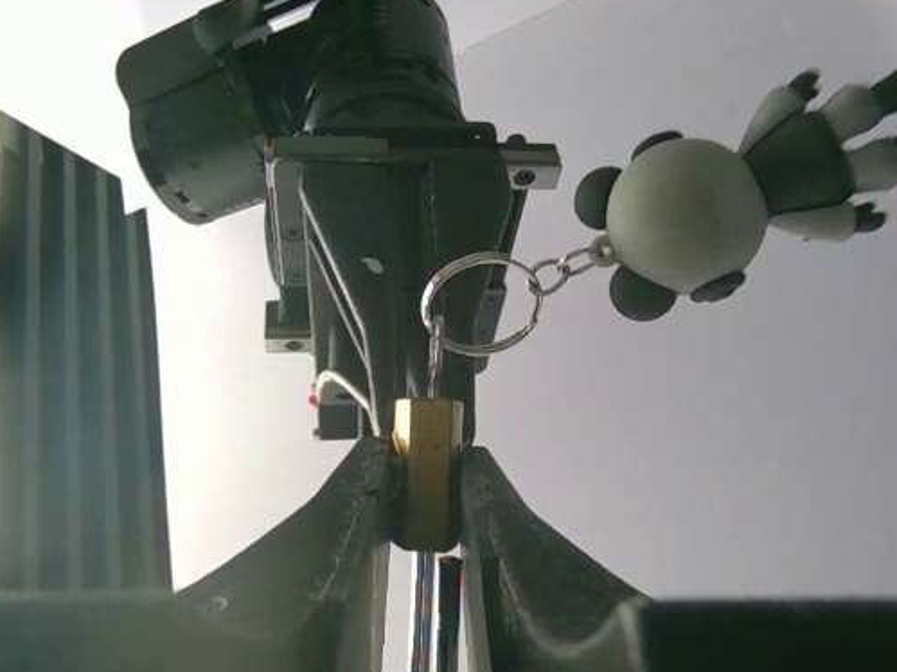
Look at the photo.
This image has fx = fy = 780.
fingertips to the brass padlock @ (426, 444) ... 2.1 centimetres.
